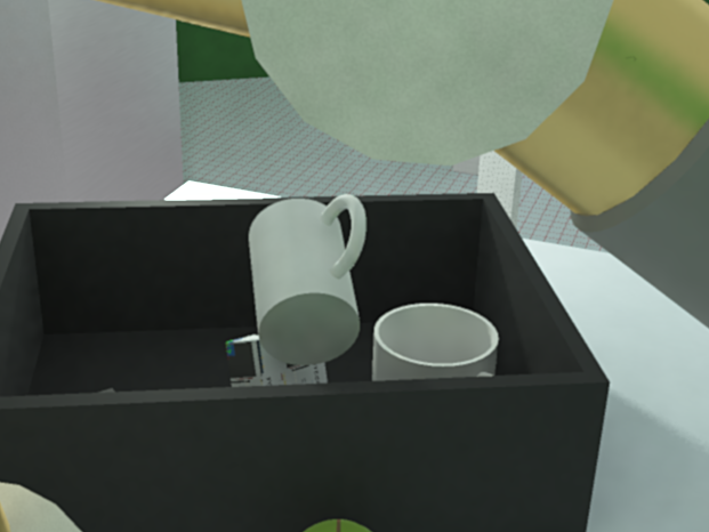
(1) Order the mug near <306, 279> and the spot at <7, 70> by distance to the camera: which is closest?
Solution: The mug near <306, 279>.
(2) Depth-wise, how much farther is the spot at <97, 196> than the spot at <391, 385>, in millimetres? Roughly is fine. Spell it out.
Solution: One thousand five hundred fourteen millimetres.
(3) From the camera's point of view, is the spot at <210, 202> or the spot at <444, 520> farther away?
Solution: The spot at <210, 202>.
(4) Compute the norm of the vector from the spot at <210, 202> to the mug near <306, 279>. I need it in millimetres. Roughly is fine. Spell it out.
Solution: Two hundred four millimetres.
